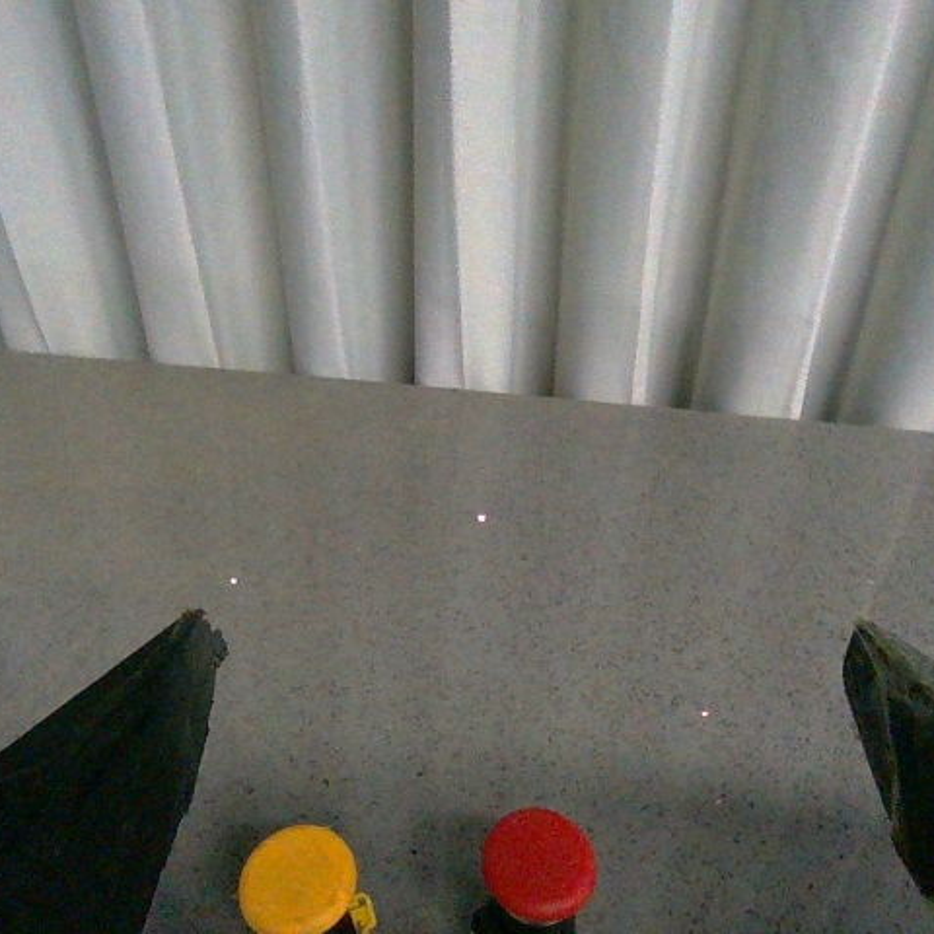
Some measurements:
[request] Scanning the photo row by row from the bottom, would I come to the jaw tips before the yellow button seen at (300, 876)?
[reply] no
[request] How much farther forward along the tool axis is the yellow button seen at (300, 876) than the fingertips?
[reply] around 72 mm
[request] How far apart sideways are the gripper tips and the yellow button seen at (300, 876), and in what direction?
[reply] left by 57 mm
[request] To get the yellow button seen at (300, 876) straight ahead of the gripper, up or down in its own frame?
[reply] down
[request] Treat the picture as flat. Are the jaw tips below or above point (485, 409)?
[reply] below
